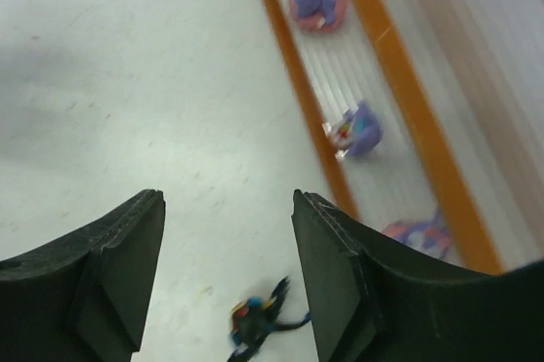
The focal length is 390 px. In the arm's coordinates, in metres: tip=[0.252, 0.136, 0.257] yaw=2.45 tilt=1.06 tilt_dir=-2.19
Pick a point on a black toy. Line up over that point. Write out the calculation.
Black toy: at (254, 315)
Where the gripper would land: (259, 191)
Gap right in the image ≈ -0.004 m
Gap up in the image ≈ -0.113 m
Image right, in the arm's axes = (cos(yaw), sin(yaw)) = (cos(2.45), sin(2.45)) = (-0.770, 0.638)
Image up, in the arm's axes = (-sin(yaw), cos(yaw)) = (-0.638, -0.770)
Move = gap right × image right + gap up × image up = -0.004 × (-0.770, 0.638) + (-0.113) × (-0.638, -0.770) = (0.075, 0.084) m
Goal = tip + move = (0.252, 0.136) + (0.075, 0.084) = (0.327, 0.220) m
Distance to move = √(0.075² + 0.084²) = 0.113 m
Already lined up (within 0.02 m)? 0.113 ≥ 0.02, so no
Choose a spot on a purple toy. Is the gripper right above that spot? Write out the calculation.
Purple toy: at (358, 133)
Where the gripper would land: (259, 191)
Gap right in the image ≈ 0.096 m
Gap up in the image ≈ 0.051 m
Image right, in the arm's axes = (cos(yaw), sin(yaw)) = (cos(2.45), sin(2.45)) = (-0.770, 0.638)
Image up, in the arm's axes = (-sin(yaw), cos(yaw)) = (-0.638, -0.770)
Move = gap right × image right + gap up × image up = 0.096 × (-0.770, 0.638) + 0.051 × (-0.638, -0.770) = (-0.106, 0.022) m
Goal = tip + move = (0.252, 0.136) + (-0.106, 0.022) = (0.146, 0.158) m
Distance to move = √((-0.106)² + 0.022²) = 0.108 m
Lined up (within 0.02 m)? 0.108 ≥ 0.02, so no
